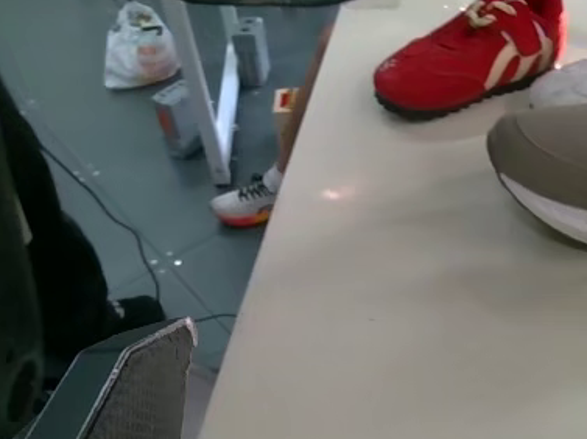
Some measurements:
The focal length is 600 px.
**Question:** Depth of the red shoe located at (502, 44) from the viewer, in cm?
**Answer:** 45.1 centimetres

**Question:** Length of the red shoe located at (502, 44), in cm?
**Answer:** 15.3 centimetres

